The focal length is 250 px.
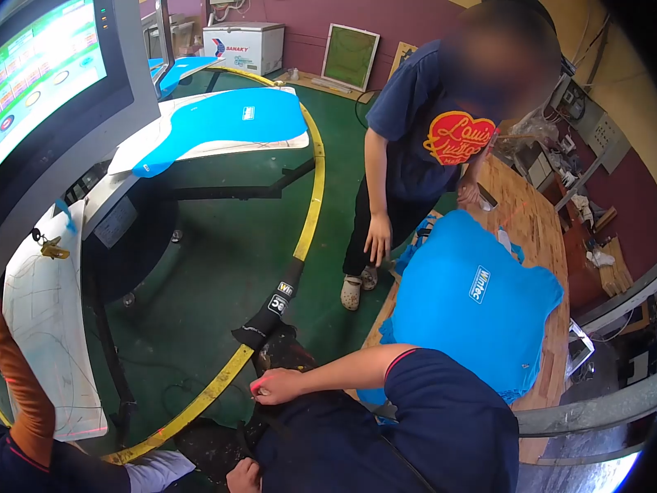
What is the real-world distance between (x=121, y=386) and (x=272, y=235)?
1.208m

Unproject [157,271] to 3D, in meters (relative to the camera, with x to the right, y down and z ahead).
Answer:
(-1.062, 0.153, 1.307)

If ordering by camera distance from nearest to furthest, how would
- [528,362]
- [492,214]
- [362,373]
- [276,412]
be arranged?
1. [362,373]
2. [276,412]
3. [528,362]
4. [492,214]

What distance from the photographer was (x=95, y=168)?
112.9 cm

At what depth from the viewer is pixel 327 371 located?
468mm

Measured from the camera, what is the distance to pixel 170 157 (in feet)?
2.507

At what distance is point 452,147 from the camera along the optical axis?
619mm

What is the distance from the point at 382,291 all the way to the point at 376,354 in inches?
43.92

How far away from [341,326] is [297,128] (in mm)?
1064

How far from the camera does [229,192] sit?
1202 mm

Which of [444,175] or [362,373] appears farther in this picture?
[444,175]

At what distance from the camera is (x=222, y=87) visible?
5.629 feet

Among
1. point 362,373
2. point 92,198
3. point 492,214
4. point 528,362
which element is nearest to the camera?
point 362,373

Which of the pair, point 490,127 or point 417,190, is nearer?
point 490,127

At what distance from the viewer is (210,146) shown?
0.789 m

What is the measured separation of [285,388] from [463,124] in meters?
0.797

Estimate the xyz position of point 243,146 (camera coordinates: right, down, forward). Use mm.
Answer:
(-304, -369, 831)

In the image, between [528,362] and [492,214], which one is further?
[492,214]

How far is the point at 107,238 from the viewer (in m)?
0.838

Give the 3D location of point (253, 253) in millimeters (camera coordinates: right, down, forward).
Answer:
(-462, 39, 1499)

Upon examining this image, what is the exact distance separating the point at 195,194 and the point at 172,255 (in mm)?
508

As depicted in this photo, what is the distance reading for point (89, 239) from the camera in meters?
0.895

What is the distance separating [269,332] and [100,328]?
833 mm
